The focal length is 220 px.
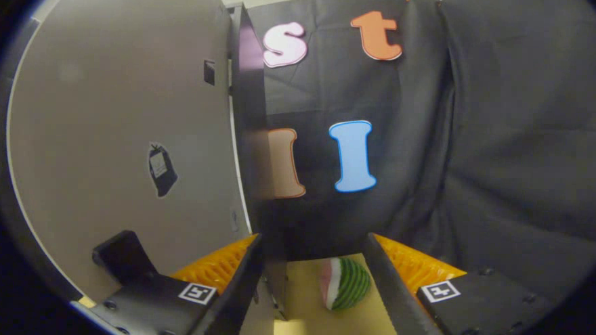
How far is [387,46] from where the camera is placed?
72.5 centimetres

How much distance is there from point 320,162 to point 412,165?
1.211 feet

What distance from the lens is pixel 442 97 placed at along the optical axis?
734mm

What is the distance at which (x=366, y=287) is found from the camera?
572mm

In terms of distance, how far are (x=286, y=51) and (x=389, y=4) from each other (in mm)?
563

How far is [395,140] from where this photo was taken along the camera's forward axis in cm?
80.2

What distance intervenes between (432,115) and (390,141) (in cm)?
21.6

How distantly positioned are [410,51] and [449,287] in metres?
0.982

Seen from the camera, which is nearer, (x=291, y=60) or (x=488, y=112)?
(x=488, y=112)

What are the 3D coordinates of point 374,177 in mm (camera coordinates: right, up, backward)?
(297, -50, -836)

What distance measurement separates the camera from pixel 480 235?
59.6 centimetres

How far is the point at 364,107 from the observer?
31.04 inches

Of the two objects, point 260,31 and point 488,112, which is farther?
point 260,31

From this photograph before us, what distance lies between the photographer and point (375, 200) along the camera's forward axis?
33.53 inches

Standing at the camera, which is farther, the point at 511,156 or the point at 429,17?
the point at 429,17

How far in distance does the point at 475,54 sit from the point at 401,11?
415mm

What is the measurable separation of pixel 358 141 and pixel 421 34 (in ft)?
2.047

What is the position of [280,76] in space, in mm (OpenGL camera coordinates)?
(-78, 402, -797)

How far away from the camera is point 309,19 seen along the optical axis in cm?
73.7

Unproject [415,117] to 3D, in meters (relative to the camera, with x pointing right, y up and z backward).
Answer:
(0.457, 0.220, -0.760)

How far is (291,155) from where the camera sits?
808 millimetres
